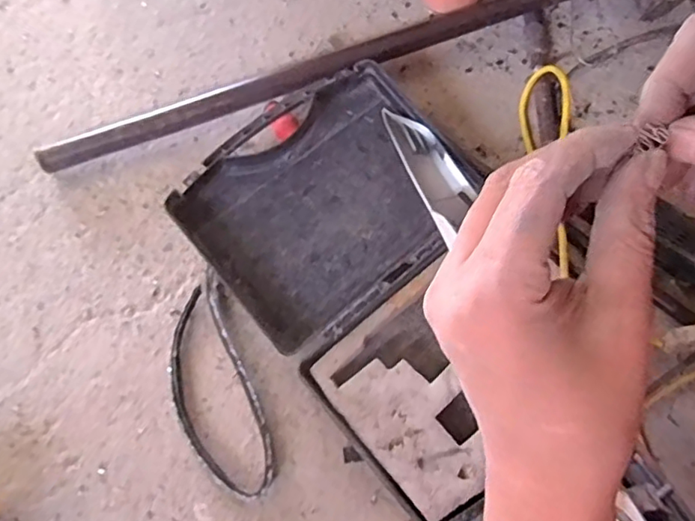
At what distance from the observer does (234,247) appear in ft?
2.138

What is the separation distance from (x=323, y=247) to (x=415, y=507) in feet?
0.920

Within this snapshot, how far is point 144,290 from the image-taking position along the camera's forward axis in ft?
2.273

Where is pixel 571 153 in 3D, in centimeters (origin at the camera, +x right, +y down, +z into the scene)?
(7.3, -3.5, 18.3)

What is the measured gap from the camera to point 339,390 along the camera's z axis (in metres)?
0.595

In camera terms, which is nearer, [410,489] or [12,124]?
[410,489]

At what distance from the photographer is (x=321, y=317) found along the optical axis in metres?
0.646

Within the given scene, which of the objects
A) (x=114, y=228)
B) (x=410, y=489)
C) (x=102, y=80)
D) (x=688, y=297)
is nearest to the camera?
(x=410, y=489)

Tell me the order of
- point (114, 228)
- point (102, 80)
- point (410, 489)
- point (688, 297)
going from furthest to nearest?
point (102, 80) > point (114, 228) > point (688, 297) > point (410, 489)

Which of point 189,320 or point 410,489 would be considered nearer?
point 410,489

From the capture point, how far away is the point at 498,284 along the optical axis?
0.177m

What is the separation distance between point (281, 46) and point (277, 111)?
0.655 feet

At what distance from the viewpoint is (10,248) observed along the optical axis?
73.0cm

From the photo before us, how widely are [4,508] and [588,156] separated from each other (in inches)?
26.14

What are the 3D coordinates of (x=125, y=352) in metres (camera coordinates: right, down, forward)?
(-0.240, 0.099, 0.665)

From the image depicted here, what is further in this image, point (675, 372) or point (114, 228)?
point (114, 228)

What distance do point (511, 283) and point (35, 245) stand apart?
2.273 ft

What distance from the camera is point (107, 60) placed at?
821mm

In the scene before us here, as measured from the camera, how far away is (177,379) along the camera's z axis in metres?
0.643

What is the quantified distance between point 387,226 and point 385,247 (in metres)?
0.025

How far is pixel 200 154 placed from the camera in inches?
29.82

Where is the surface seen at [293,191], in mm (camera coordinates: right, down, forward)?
(-61, -80, 669)

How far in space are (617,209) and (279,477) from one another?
19.62 inches
